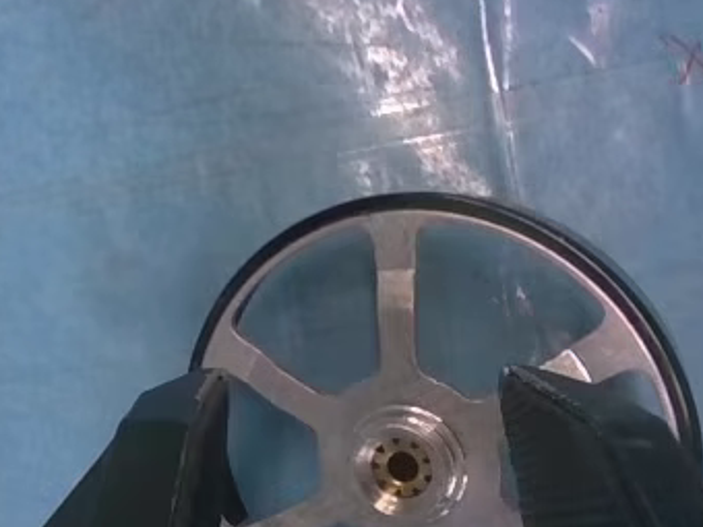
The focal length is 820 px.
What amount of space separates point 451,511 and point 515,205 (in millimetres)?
62

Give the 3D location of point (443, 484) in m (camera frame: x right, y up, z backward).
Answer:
(0.013, -0.032, -0.116)

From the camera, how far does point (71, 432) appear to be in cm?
16.2

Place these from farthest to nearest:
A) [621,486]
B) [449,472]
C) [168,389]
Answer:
[449,472] → [168,389] → [621,486]

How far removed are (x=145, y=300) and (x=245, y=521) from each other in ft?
0.159

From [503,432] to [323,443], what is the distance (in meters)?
0.027

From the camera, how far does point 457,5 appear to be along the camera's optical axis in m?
0.156

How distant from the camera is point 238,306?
0.136m

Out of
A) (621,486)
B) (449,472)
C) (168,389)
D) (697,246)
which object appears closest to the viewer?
(621,486)

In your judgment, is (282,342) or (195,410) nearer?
(195,410)

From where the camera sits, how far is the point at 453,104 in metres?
0.155

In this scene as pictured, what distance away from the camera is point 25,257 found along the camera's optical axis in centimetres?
16.3

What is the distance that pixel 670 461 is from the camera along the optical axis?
7.5 cm

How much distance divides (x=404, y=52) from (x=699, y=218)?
0.061 meters

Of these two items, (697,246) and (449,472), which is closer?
(449,472)

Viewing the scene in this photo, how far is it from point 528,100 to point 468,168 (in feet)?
0.054

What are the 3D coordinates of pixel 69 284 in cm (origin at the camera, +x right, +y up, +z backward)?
(-5.8, -0.4, -16.2)

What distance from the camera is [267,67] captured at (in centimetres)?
15.9

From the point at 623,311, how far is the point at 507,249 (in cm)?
2.7

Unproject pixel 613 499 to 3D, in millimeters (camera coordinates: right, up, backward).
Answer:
(23, -21, -74)

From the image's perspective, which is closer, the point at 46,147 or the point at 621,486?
the point at 621,486

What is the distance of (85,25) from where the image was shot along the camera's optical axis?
162 millimetres

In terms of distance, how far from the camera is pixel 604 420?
82 millimetres
